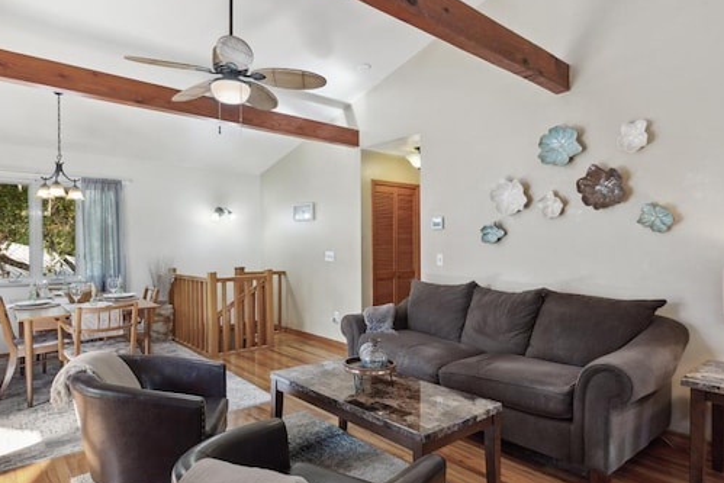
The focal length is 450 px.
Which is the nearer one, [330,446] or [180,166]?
[330,446]

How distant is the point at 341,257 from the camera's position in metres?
5.72

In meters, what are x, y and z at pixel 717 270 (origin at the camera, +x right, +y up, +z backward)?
(2.30, -0.19, -3.00)

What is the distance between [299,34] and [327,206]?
235 cm

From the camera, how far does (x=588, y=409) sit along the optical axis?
2445mm

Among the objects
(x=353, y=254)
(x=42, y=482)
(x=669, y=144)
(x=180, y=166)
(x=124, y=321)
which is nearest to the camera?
(x=42, y=482)

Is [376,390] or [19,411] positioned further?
[19,411]

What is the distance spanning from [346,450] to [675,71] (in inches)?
132

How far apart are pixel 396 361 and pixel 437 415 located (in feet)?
4.43

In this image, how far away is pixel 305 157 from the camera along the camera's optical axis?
20.9 ft

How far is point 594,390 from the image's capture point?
2.42m

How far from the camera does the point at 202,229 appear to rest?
677 cm

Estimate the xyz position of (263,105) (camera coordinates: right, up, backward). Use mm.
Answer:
(-675, 927, -3063)

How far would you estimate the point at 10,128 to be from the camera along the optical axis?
4831mm

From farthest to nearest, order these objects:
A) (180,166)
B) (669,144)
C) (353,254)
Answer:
(180,166), (353,254), (669,144)

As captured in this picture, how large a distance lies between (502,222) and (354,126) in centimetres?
232

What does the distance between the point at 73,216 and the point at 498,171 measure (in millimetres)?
5206

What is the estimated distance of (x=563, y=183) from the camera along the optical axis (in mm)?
3735

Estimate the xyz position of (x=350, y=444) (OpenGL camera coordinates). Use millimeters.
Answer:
(-80, -1348, -2986)

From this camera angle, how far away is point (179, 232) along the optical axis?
653cm

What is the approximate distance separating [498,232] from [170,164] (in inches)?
187

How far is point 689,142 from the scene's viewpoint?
3.10m

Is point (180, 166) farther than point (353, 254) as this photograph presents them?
Yes
